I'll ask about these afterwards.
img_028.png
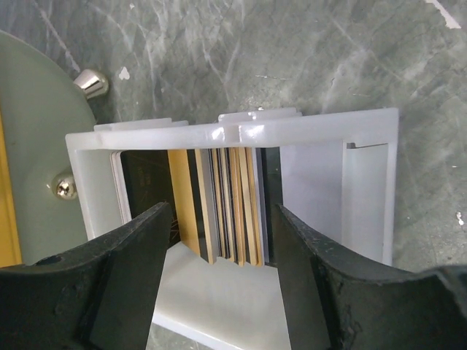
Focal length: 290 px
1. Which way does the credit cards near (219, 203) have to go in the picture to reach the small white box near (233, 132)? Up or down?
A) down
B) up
B
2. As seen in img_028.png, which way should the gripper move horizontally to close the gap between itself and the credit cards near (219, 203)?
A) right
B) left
B
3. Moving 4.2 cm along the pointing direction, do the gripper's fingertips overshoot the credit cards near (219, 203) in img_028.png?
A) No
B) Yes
B
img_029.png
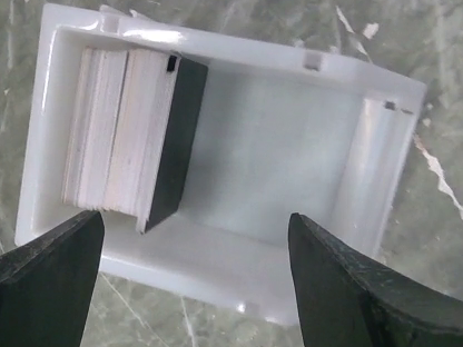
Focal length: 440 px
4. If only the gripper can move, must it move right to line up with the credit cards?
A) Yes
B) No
B
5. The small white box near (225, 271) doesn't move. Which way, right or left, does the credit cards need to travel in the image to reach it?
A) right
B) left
A
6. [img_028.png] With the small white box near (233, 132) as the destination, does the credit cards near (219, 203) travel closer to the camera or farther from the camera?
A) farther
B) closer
B
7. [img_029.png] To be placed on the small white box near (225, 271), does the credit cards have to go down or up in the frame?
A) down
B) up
A
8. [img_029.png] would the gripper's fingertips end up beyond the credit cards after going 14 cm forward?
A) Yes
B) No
A
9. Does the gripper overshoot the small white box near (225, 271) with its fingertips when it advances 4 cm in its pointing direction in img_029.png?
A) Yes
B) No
A
